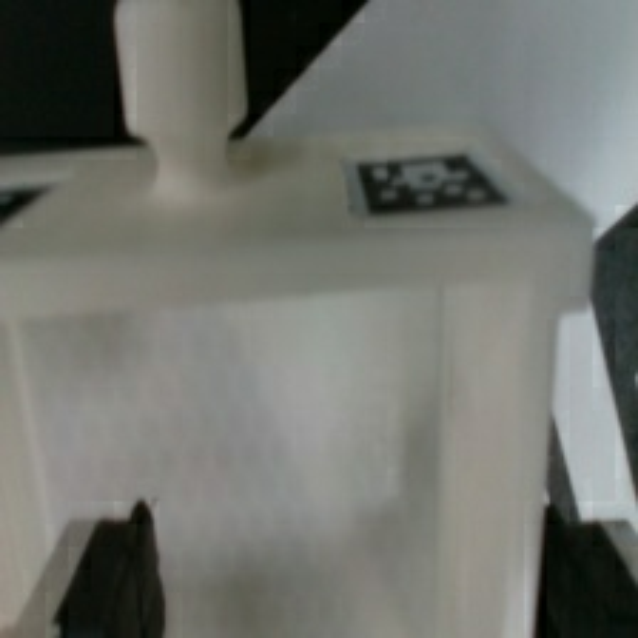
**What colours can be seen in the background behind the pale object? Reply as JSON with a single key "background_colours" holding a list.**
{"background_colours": ["black", "grey", "white"]}

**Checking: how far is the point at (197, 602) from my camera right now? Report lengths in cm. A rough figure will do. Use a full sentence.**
The point at (197, 602) has a depth from the camera of 12 cm.

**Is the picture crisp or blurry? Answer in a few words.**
Blurry and low-resolution

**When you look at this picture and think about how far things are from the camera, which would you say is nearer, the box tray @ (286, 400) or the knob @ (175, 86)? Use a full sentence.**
Of the box tray @ (286, 400) and the knob @ (175, 86), the shallower in depth is the knob.

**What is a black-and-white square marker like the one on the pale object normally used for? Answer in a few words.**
Camera tracking and locating objects

